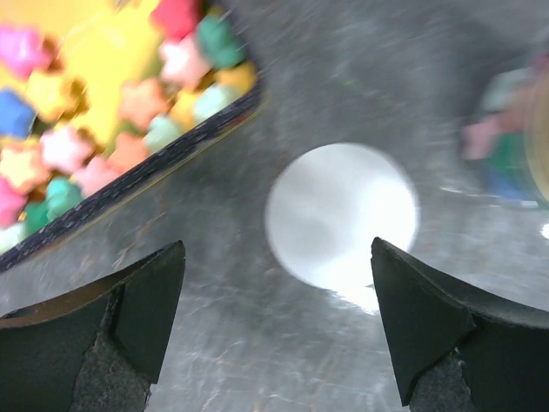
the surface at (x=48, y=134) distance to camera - 0.167 metres
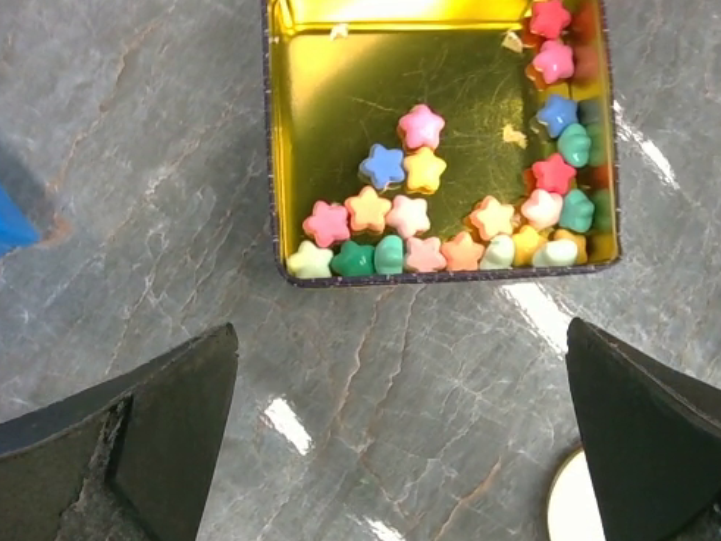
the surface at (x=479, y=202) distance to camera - 0.318 metres
